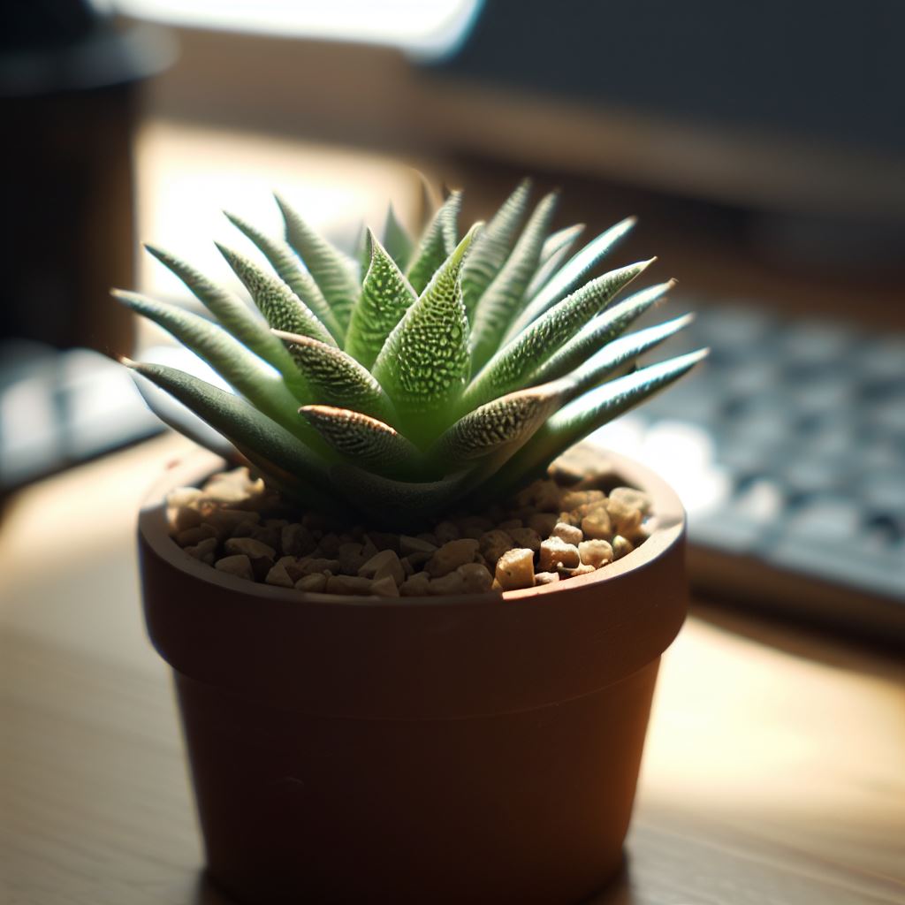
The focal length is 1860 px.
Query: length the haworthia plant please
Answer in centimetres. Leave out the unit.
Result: 8.0
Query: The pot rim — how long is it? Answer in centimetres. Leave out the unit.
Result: 7.7
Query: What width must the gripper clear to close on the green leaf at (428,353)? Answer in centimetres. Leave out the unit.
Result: 1.2
